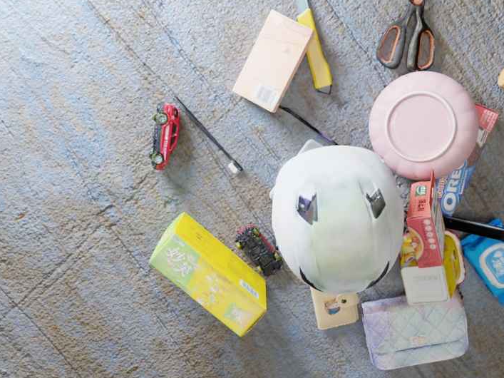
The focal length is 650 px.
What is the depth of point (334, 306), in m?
1.223
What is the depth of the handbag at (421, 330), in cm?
123.4
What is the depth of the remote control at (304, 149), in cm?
119.2
